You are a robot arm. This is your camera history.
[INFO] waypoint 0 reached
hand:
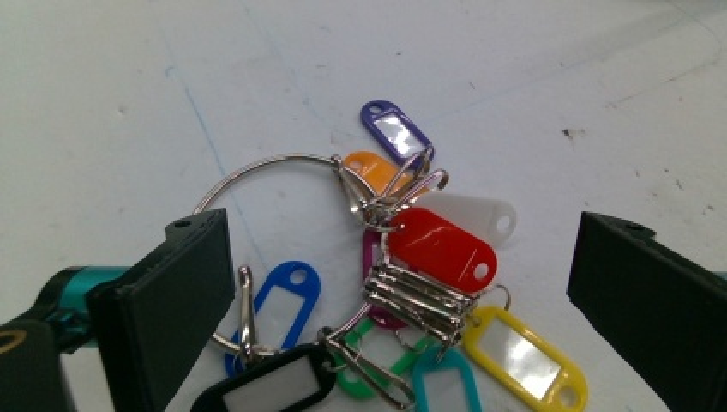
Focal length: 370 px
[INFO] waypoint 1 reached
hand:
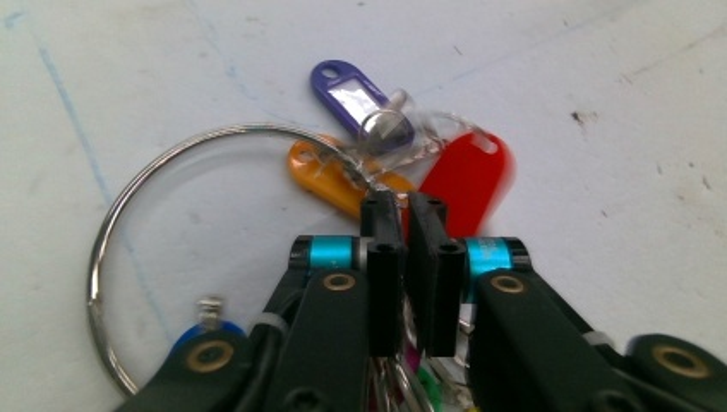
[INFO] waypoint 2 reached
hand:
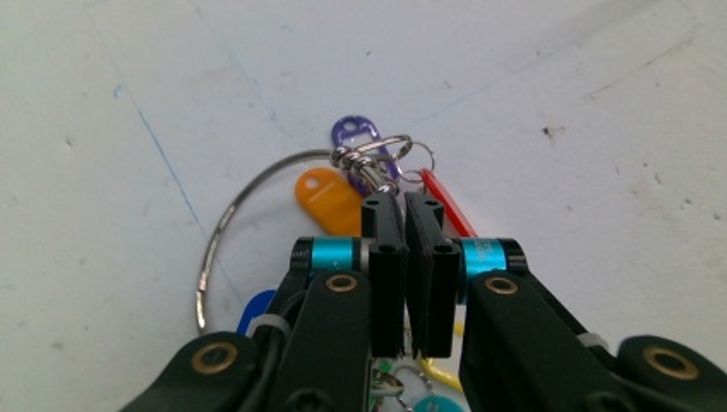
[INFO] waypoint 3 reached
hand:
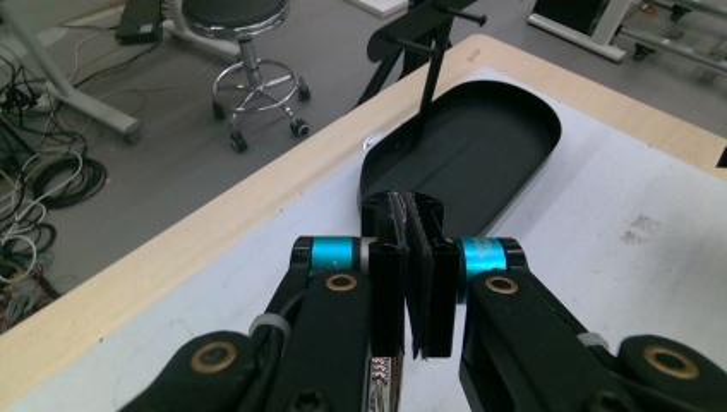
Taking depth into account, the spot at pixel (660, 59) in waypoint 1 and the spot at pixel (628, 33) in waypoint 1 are 2.0 cm apart.
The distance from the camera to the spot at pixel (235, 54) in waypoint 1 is 14.2 cm.
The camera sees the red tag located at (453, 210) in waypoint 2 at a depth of 16.7 cm.
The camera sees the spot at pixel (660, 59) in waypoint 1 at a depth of 18.1 cm.
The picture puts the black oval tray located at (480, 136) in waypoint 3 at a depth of 47.9 cm.
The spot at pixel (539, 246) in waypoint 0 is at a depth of 16.4 cm.
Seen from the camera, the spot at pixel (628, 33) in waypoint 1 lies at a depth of 18.5 cm.
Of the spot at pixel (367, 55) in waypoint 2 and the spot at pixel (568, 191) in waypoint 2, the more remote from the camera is the spot at pixel (367, 55) in waypoint 2.
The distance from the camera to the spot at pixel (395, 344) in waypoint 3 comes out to 8.5 cm.
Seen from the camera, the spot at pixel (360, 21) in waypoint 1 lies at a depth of 15.9 cm.
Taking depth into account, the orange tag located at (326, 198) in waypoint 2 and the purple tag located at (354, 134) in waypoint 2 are 3.8 cm apart.
